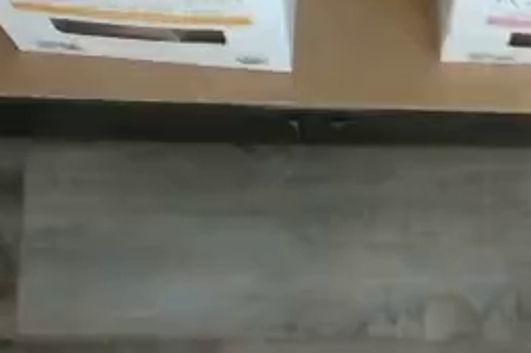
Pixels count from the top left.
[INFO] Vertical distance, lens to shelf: 20.6 inches
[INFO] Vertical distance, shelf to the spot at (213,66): 0.0 inches
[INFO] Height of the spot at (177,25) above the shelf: 2.2 inches
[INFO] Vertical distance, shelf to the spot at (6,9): 2.2 inches
